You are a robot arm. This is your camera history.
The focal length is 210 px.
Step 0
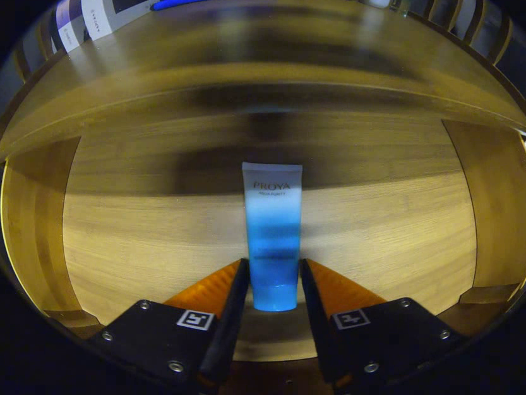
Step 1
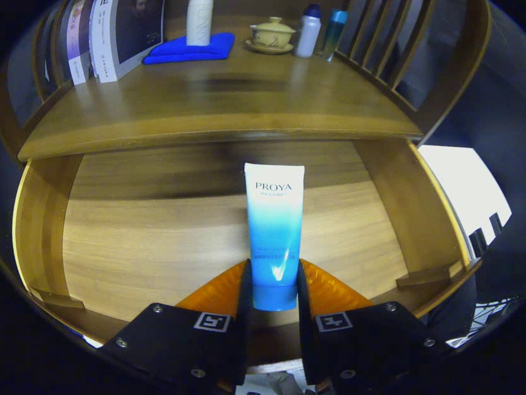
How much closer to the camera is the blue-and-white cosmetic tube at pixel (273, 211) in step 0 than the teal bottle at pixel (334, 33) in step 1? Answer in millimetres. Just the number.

144

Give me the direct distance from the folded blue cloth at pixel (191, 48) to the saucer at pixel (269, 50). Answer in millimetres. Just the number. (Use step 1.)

128

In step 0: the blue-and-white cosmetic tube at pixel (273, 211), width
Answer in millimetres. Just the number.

37

